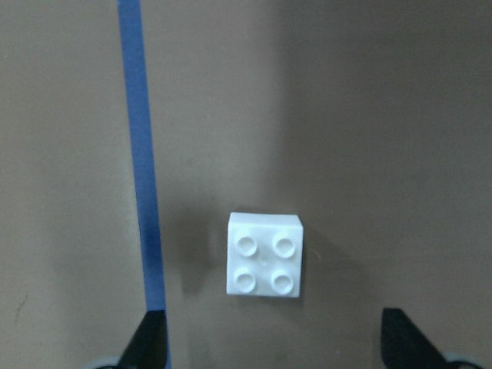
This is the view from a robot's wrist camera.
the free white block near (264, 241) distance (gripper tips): 3.3 centimeters
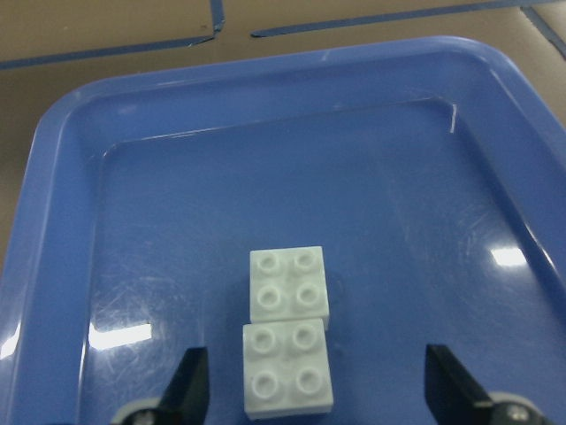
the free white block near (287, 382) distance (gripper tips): 1.4 centimeters
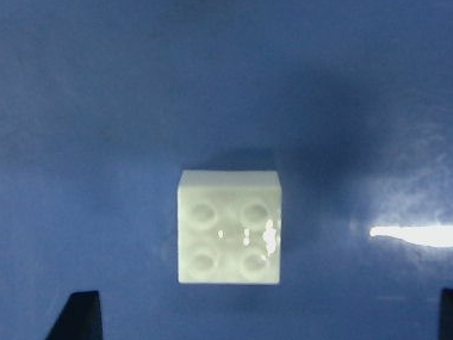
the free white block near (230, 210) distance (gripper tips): 3.0 centimeters
